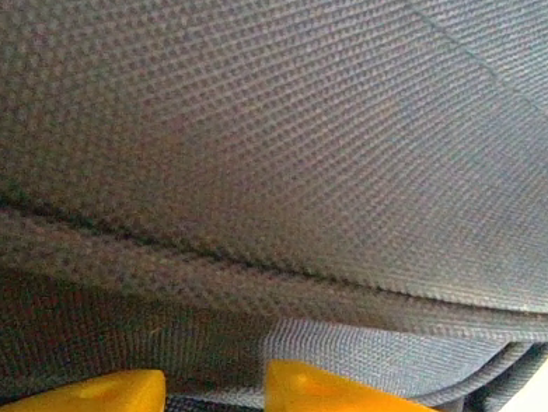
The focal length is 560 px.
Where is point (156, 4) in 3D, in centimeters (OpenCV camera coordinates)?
(-1.4, -2.3, 6.2)

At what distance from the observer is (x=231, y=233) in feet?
0.247

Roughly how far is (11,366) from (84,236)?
0.94 inches

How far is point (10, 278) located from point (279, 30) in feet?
0.153

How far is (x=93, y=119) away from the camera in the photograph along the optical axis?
0.061 m

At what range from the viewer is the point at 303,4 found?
7.4cm

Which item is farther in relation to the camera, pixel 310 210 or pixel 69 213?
pixel 310 210

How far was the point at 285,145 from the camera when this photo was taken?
0.255 feet

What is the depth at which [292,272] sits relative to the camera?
0.080 m

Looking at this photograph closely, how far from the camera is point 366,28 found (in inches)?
3.24

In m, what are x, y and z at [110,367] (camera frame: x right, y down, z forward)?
(-0.024, 0.024, 0.080)

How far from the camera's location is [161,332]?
3.27 inches

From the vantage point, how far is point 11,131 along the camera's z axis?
55mm

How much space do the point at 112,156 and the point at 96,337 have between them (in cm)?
2.8

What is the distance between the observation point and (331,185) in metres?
0.084

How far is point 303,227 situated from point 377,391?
25 millimetres

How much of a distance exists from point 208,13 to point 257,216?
28mm

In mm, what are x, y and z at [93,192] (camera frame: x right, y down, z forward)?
(-21, -2, 63)
